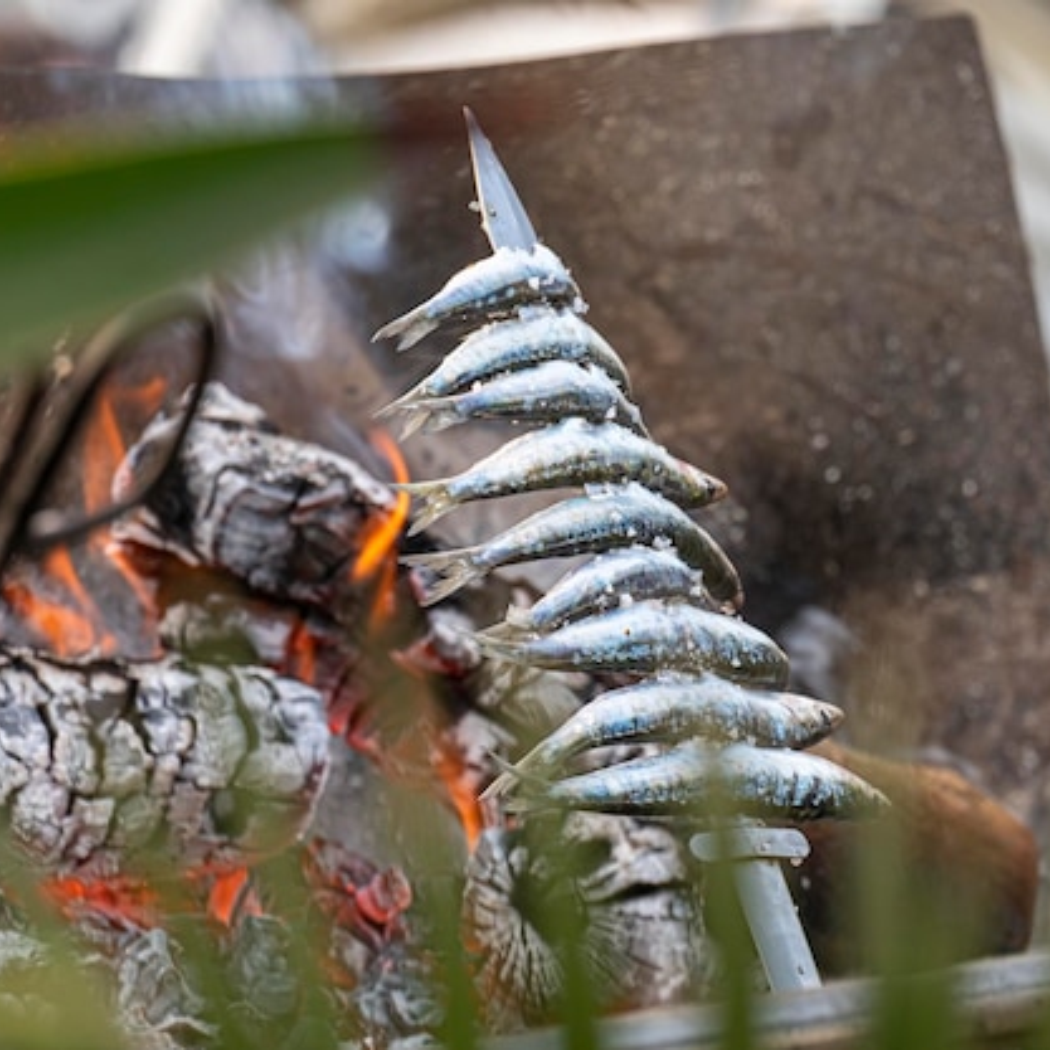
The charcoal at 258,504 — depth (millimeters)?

1529 millimeters

